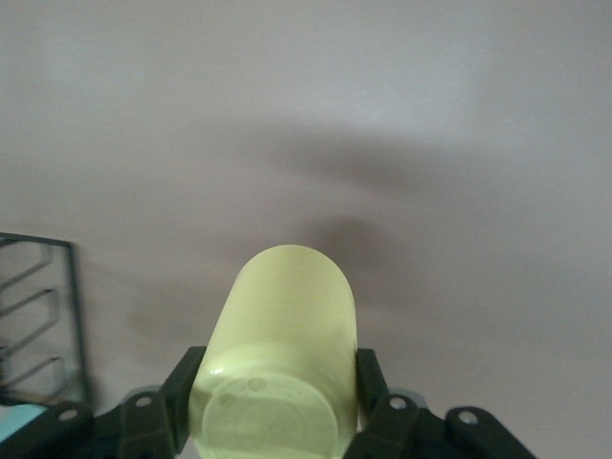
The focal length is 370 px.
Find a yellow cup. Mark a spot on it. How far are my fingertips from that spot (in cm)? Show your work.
Where the fingertips would meet: pixel (284, 365), depth: about 16.4 cm
Yellow cup: pixel (274, 391), depth: about 11.0 cm
Ahead = object depth - fingertip depth = 11.0 - 16.4 = -5.4 cm
Right of the fingertips: about 0.1 cm
Down from the fingertips: about -1.2 cm
Distance = sqrt(ahead^2 + right^2 + down^2) = sqrt((-5.4)^2 + 0.1^2 + (-1.2)^2) = 5.5 cm
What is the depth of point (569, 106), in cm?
28.0
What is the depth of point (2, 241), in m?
0.399
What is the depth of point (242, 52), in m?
0.310
